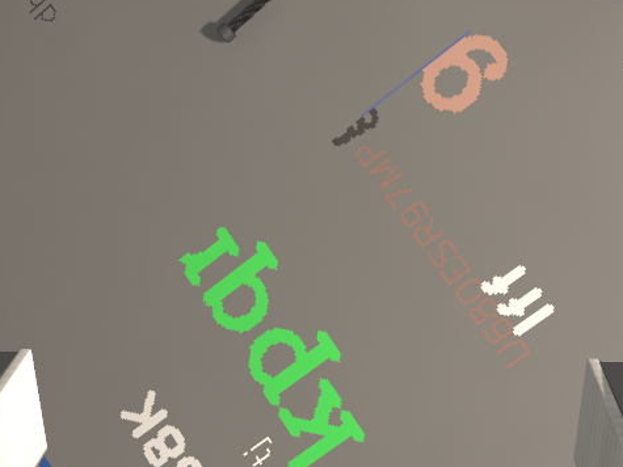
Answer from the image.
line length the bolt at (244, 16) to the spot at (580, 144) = 11.7 cm
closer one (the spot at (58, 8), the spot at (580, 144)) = The spot at (580, 144)
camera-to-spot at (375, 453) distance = 29.0 cm
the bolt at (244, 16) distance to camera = 30.6 cm
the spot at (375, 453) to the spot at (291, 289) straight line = 6.0 cm
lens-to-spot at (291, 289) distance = 30.1 cm
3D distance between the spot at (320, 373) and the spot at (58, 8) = 16.0 cm
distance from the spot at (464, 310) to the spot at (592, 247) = 4.4 cm
